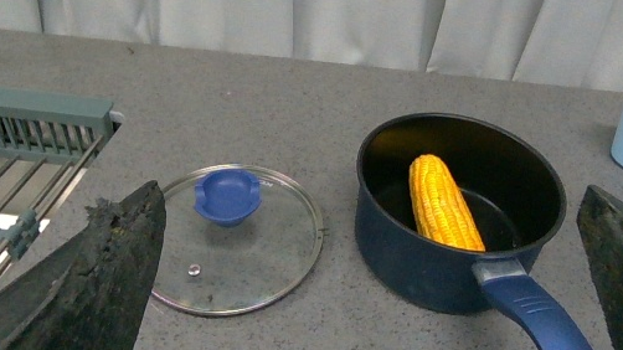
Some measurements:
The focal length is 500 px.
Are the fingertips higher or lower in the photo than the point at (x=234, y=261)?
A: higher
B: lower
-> A
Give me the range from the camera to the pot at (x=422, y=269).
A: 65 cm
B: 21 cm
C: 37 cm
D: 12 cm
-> C
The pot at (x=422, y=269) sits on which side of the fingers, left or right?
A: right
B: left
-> A
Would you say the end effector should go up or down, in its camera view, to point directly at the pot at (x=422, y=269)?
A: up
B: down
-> B
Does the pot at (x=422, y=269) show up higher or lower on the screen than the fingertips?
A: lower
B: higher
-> A
